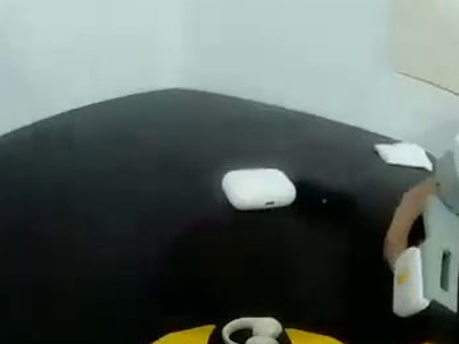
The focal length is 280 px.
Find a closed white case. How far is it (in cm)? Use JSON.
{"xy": [260, 189], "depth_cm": 22.2}
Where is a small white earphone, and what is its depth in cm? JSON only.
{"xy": [253, 336], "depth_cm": 11.4}
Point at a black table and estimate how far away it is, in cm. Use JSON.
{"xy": [20, 272], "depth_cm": 12.6}
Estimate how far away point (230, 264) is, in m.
0.167
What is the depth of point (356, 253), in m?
0.190
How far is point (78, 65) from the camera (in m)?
0.414
